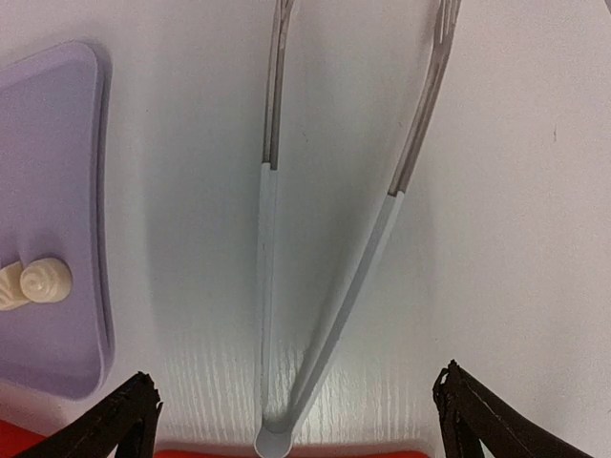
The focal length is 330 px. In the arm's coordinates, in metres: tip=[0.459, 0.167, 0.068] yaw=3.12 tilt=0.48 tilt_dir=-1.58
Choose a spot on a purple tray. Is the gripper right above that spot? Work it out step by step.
Purple tray: at (55, 352)
Where the gripper would land: (298, 334)
Gap right in the image ≈ -0.155 m
Gap up in the image ≈ -0.021 m
Image right, in the arm's axes = (cos(yaw), sin(yaw)) = (cos(3.12), sin(3.12)) = (-1.000, 0.022)
Image up, in the arm's axes = (-sin(yaw), cos(yaw)) = (-0.022, -1.000)
Move = gap right · image right + gap up · image up = -0.155 · (-1.000, 0.022) + (-0.021) · (-0.022, -1.000) = (0.155, 0.018) m
New position = tip + move = (0.459, 0.167) + (0.155, 0.018) = (0.614, 0.185) m
Distance to move = √(0.155² + 0.018²) = 0.156 m
Lined up (within 0.02 m)? 0.156 ≥ 0.02, so no
